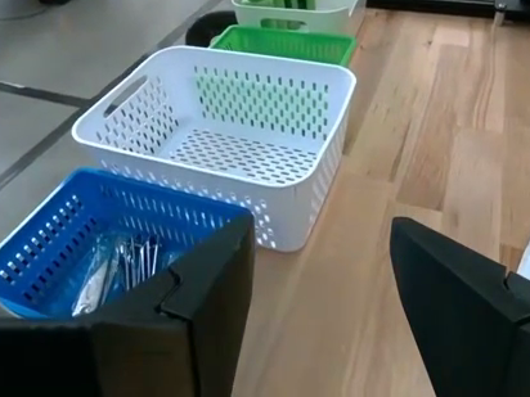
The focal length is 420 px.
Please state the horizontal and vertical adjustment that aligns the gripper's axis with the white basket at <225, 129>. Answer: Left: 3.0 inches; down: 2.1 inches.
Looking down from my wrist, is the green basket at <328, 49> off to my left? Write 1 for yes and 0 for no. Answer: 0
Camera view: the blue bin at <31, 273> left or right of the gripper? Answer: Left.
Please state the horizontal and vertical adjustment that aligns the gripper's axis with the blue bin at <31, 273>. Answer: Left: 7.6 inches; down: 4.4 inches.
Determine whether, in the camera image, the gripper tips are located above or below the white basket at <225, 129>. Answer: Below.
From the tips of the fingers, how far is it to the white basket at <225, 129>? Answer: About 13.4 inches.
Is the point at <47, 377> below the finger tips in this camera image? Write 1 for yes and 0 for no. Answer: 1.
